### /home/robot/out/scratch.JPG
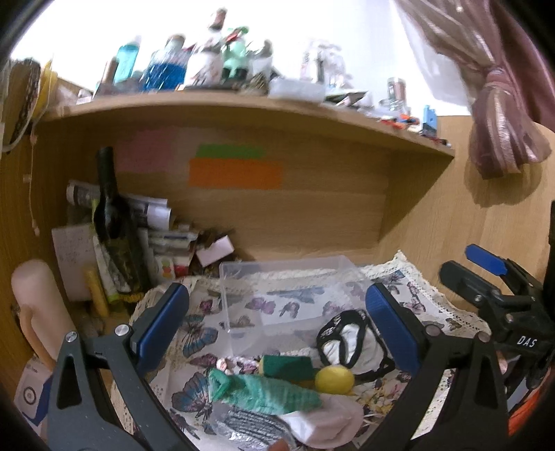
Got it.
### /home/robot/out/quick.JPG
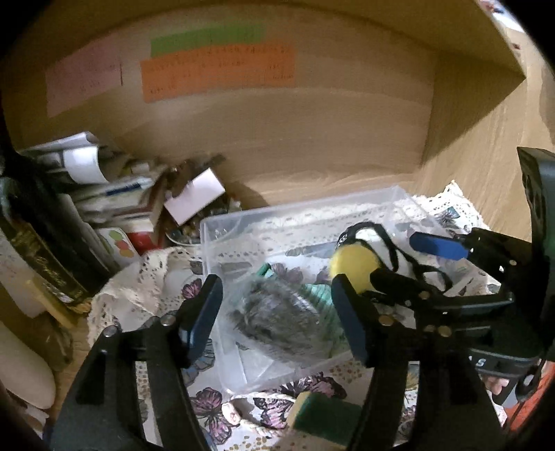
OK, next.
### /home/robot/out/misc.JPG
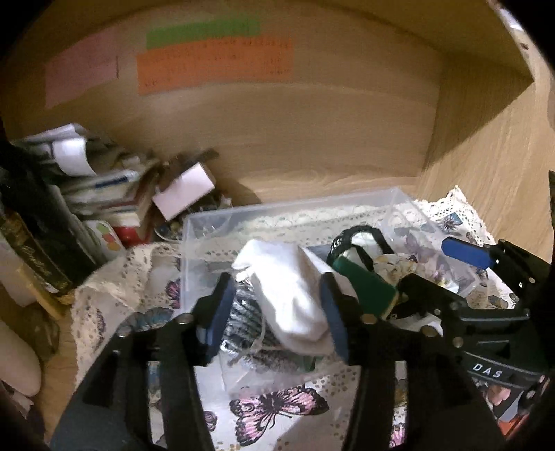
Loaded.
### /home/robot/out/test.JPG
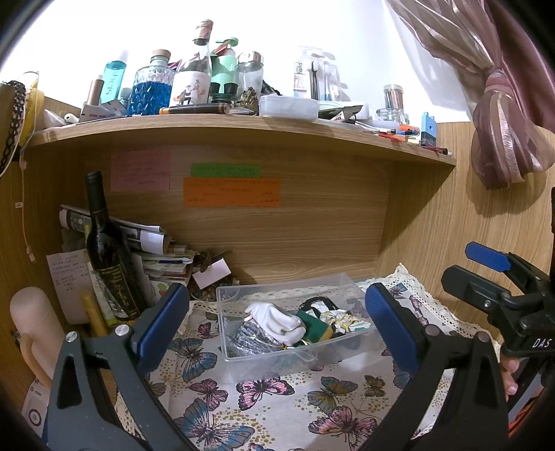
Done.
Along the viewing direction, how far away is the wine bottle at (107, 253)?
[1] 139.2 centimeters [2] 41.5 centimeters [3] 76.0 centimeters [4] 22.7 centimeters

4

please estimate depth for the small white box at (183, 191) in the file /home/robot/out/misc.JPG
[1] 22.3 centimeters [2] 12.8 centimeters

1

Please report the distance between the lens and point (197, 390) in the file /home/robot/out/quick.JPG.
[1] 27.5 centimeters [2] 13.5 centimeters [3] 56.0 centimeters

2

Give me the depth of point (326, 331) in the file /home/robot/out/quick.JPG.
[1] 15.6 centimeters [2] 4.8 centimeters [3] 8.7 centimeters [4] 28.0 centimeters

1

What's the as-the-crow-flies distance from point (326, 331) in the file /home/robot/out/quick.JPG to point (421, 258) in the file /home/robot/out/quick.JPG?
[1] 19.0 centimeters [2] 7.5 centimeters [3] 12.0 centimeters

1

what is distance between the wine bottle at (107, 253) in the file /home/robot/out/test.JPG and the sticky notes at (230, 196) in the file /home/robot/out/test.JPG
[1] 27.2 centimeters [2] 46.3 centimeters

1

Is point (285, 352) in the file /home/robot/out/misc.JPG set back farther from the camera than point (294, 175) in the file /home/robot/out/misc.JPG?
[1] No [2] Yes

1

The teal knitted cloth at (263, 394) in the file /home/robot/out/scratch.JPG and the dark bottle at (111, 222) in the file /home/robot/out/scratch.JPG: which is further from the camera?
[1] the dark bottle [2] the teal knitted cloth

1

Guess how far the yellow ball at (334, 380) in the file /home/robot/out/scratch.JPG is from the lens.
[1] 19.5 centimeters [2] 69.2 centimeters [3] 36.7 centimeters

1

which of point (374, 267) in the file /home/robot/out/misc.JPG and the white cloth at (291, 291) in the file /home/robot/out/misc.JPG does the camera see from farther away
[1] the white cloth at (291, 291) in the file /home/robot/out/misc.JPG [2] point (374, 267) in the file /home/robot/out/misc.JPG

2

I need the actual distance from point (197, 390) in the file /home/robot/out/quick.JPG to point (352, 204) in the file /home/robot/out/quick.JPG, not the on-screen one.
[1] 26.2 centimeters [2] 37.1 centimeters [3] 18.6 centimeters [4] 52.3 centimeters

1

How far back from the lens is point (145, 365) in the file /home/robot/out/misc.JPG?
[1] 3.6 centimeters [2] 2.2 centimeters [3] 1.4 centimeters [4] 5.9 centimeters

4

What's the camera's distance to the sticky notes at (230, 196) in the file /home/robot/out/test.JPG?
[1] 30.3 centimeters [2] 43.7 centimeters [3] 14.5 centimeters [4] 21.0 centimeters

2

